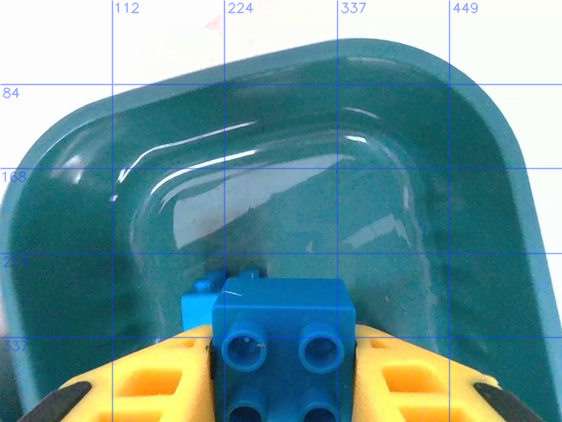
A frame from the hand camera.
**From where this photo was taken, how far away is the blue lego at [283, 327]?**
7.5 cm

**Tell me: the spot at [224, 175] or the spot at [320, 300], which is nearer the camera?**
the spot at [320, 300]

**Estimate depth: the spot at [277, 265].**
16.6 cm

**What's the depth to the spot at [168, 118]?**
11.6 cm

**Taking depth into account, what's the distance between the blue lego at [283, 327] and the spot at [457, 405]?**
3.5 cm

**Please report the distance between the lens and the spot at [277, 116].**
14.0 cm

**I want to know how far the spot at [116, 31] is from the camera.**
17.2 cm

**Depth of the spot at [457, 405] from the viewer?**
5.6 cm

